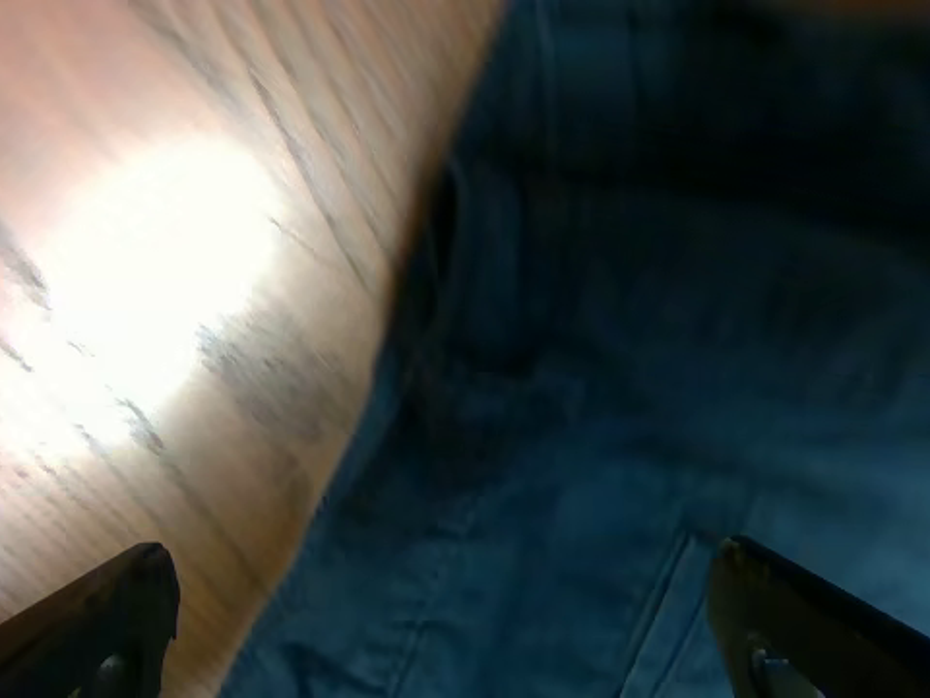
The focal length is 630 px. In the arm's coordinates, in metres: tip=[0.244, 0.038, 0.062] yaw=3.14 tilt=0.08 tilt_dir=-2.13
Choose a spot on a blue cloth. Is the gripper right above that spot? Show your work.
Blue cloth: pixel (719, 348)
Where the gripper would land: (427, 370)
Offset right in the picture ≈ 0.077 m
Offset up in the picture ≈ 0.006 m
Picture right, in the arm's axes = (cos(yaw), sin(yaw)) = (cos(3.14), sin(3.14)) = (-1.000, 0.002)
Picture up, in the arm's axes = (-sin(yaw), cos(yaw)) = (-0.002, -1.000)
Move = offset right × picture right + offset up × picture up = 0.077 × (-1.000, 0.002) + 0.006 × (-0.002, -1.000) = (-0.077, -0.006) m
Target = tip + move = (0.244, 0.038) + (-0.077, -0.006) = (0.167, 0.032) m
Distance to move = √((-0.077)² + (-0.006)²) = 0.077 m
Lined up (within 0.02 m)? 0.077 ≥ 0.02, so no
